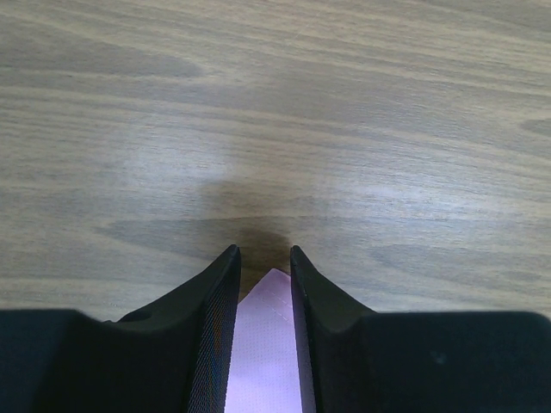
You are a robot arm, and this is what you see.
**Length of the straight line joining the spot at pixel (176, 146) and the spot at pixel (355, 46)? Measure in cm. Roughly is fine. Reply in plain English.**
That's roughly 9 cm.

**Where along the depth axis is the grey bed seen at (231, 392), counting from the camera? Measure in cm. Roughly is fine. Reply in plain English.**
The camera can't see the grey bed from here.

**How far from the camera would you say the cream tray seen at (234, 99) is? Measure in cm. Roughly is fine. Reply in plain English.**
I can't see the cream tray here.

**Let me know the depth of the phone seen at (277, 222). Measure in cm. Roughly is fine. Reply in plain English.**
This image doesn't seem to have a phone in it.

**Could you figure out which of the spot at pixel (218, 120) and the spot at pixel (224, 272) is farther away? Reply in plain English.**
the spot at pixel (218, 120)

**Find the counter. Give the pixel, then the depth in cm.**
(275, 103), 14 cm

